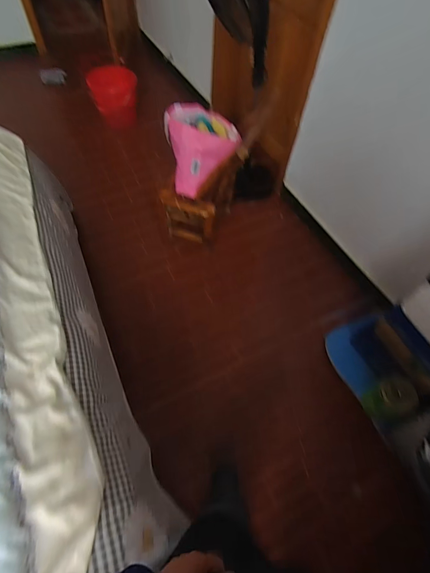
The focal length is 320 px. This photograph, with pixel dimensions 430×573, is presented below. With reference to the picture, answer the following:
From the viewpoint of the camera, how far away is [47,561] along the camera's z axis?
0.539 metres

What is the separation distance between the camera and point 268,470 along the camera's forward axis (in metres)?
1.150

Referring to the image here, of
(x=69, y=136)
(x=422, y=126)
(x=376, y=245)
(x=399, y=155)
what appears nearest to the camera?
(x=422, y=126)

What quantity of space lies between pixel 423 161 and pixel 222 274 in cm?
89.2

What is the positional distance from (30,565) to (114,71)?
7.113 feet

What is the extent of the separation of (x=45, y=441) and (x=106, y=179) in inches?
60.14

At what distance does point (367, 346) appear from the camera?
4.213 ft

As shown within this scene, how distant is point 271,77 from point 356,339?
1.425 metres

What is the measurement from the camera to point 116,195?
69.62 inches

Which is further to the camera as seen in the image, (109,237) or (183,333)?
(109,237)

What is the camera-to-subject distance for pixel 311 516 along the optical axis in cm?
107.4

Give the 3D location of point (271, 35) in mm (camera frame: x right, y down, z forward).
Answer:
(280, -1253, 1587)

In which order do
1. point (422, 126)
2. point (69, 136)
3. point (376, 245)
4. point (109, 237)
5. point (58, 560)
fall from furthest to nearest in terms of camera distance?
point (69, 136)
point (109, 237)
point (376, 245)
point (422, 126)
point (58, 560)

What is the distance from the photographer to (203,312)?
1.438 m

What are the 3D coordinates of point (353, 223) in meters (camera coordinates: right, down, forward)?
(0.643, -0.294, 1.473)

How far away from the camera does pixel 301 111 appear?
153.3cm

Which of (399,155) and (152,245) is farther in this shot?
(152,245)

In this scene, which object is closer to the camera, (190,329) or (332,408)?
(332,408)

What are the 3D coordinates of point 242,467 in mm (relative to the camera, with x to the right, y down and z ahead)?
(100, 655, 1151)

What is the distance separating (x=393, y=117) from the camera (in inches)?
45.73

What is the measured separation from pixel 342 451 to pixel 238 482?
0.384 m

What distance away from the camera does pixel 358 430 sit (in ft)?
3.818

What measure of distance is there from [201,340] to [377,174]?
1.004 meters
